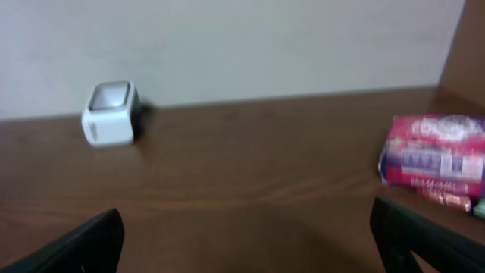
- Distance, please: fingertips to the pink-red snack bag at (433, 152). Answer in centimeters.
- Approximately 31.1 cm
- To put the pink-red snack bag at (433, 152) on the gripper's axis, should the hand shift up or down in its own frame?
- Down
